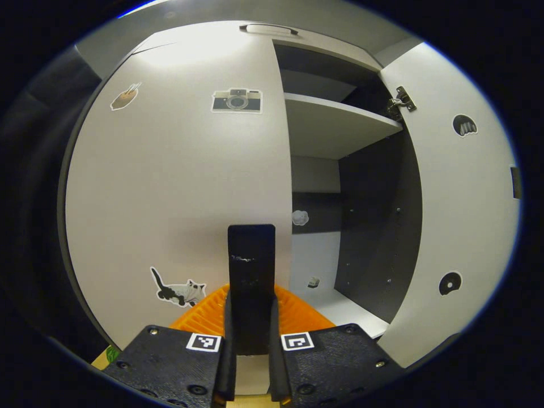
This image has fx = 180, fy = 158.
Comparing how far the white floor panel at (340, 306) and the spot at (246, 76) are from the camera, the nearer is the spot at (246, 76).
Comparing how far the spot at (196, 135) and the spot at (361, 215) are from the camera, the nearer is the spot at (196, 135).
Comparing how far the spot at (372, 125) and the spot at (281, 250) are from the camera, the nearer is the spot at (281, 250).
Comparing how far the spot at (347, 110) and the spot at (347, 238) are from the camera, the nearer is the spot at (347, 110).
